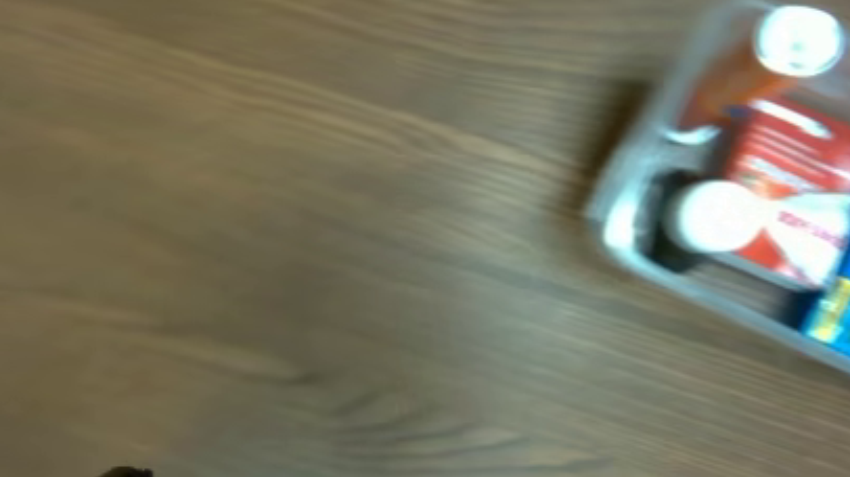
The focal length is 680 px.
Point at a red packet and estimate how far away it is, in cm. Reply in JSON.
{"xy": [802, 157], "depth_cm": 35.6}
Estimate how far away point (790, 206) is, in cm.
35.6
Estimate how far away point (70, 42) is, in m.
0.408
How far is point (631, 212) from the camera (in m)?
0.387
